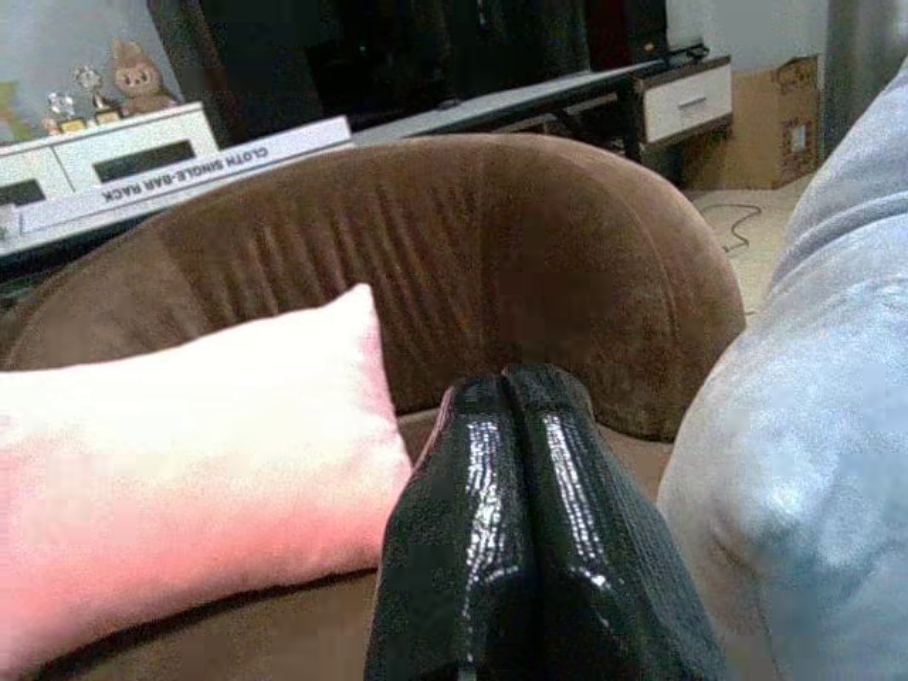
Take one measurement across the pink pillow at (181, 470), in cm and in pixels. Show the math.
Real span ≈ 23.6 cm
Opposite edges: (153, 353), (213, 599)
Apparent span = sqrt((213 - 153)^2 + (599 - 353)^2) = 253 px
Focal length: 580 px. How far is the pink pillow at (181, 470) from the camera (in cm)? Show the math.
Distance = focal length * real span / apparent span = 580 * 23.6 / 253 = 54.1 cm
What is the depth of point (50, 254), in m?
0.818
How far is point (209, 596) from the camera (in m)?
0.505
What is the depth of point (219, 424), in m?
0.516
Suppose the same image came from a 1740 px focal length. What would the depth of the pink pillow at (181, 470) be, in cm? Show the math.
Distance = focal length * real span / apparent span = 1740 * 23.6 / 253 = 162.3 cm
